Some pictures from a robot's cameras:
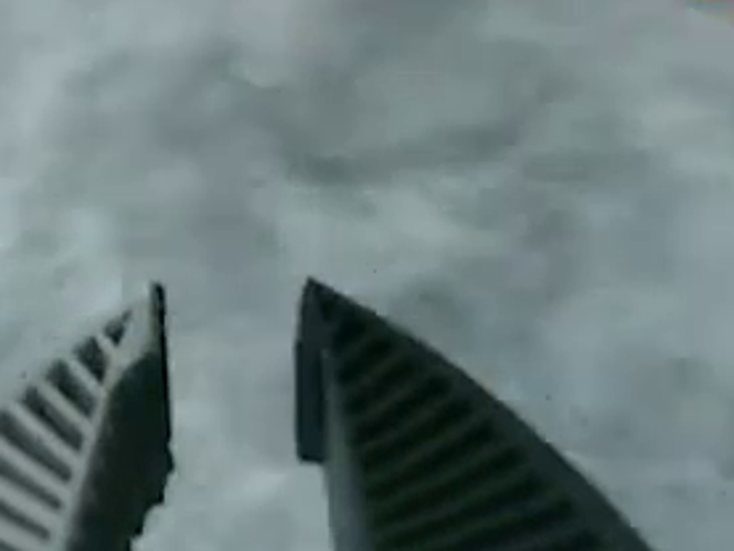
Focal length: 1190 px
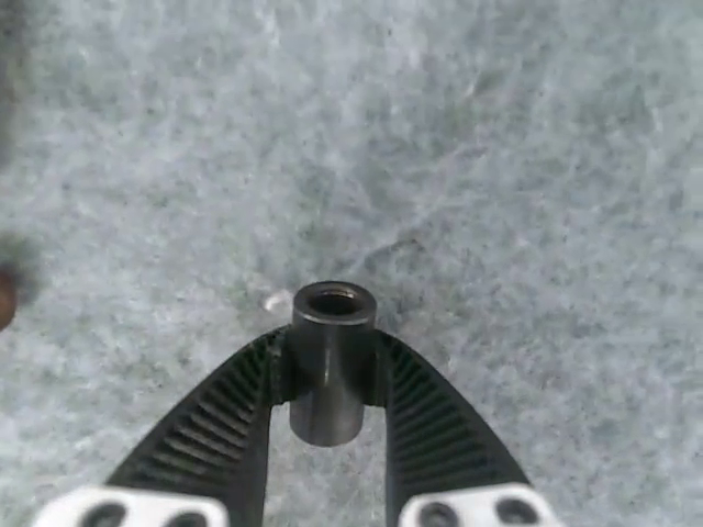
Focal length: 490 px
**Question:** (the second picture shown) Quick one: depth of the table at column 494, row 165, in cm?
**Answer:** 12.1 cm

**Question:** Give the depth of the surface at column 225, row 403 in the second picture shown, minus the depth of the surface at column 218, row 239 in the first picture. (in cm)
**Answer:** -8.6 cm

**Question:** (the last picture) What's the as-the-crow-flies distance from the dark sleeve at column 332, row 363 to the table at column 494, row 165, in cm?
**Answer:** 6.2 cm

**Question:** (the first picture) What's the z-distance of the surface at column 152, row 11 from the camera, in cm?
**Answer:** 18.6 cm

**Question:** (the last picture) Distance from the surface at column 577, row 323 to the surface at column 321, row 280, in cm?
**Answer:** 6.8 cm

